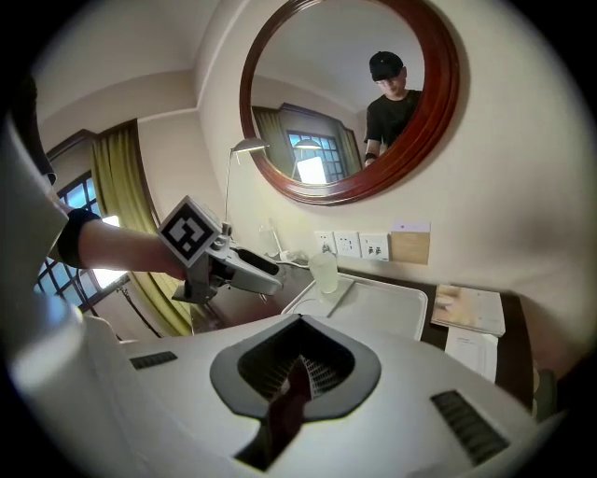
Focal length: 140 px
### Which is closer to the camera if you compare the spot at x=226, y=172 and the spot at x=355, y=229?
the spot at x=355, y=229

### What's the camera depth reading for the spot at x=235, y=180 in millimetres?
872 mm

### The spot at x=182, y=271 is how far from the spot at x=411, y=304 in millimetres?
456 mm

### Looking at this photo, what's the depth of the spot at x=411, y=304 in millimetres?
260 mm

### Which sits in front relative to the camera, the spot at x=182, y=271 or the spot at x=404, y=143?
the spot at x=182, y=271

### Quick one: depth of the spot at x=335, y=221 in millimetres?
465 mm

